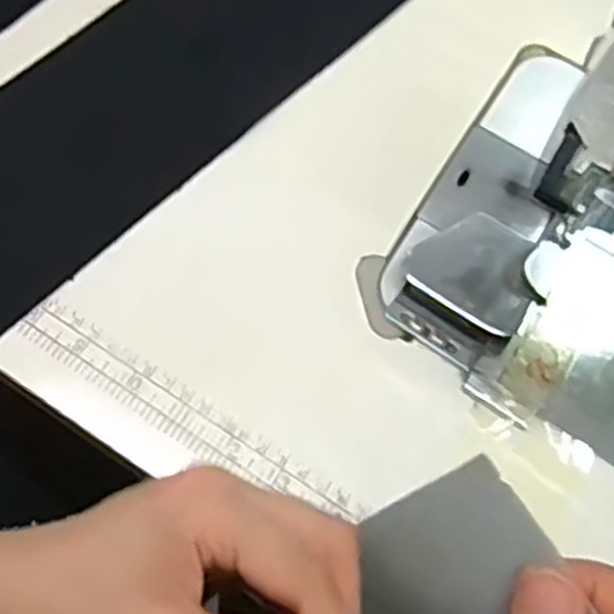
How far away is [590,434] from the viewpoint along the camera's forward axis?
1.241 feet

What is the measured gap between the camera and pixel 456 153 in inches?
16.58

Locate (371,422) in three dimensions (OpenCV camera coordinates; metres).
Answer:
(0.028, 0.051, 0.370)

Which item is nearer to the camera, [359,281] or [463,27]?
[359,281]

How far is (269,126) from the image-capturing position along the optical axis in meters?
0.411

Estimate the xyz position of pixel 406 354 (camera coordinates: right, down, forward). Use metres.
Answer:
(0.044, 0.021, 0.381)

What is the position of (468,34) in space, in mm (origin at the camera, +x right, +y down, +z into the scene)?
(85, -147, 446)

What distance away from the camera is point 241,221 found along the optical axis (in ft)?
1.292

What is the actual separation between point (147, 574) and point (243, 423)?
0.111 metres

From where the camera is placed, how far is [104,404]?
1.157 ft

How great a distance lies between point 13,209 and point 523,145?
25.7 cm

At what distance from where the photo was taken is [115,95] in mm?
401

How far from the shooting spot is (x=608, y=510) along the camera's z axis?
371 mm

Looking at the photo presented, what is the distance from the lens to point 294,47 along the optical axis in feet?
1.403

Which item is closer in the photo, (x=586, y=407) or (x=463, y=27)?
(x=586, y=407)

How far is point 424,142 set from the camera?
421 millimetres

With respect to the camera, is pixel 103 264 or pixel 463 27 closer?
pixel 103 264

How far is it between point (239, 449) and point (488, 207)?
17.3 centimetres

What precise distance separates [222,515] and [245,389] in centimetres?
11.1

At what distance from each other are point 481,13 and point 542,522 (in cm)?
26.6

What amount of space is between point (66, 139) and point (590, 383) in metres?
0.272
